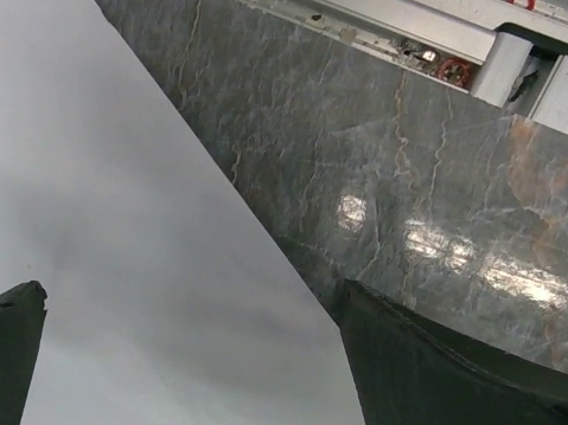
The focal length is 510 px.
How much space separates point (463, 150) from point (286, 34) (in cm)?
6.1

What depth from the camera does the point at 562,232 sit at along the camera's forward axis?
160 millimetres

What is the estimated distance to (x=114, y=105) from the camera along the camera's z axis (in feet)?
0.50

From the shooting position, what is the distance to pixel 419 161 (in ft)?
0.52

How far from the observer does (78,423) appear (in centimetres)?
16.0

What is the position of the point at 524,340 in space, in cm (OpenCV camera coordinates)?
(6.9, 3.8, 16.2)

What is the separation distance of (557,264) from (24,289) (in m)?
0.15

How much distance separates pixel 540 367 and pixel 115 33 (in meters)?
0.14

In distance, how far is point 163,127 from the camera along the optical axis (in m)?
0.15

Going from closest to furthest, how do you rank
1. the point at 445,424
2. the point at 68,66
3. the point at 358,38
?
the point at 445,424, the point at 68,66, the point at 358,38

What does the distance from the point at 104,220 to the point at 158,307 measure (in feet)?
0.11

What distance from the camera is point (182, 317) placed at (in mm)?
158

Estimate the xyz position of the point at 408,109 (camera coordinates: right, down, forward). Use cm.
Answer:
(3.5, -2.9, 15.7)

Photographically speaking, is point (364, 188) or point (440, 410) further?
point (364, 188)

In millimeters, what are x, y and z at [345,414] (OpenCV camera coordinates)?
(19, 63, 162)

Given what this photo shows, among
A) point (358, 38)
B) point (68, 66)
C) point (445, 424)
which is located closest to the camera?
point (445, 424)

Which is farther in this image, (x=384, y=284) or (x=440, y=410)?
(x=384, y=284)

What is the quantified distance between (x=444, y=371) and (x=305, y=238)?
0.07m

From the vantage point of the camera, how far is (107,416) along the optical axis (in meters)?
0.16

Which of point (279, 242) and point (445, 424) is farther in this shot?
point (279, 242)

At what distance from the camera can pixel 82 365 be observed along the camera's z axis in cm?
15.8

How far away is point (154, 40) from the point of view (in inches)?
6.01

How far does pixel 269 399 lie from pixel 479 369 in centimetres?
8.7
